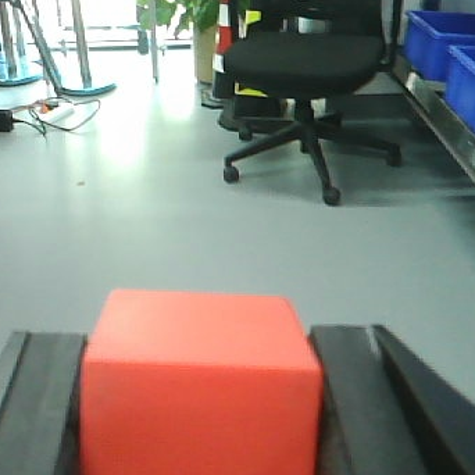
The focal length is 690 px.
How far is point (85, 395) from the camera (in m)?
0.089
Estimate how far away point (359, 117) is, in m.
2.840
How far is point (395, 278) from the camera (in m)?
1.845
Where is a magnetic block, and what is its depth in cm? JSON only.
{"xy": [200, 384], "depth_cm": 8.7}
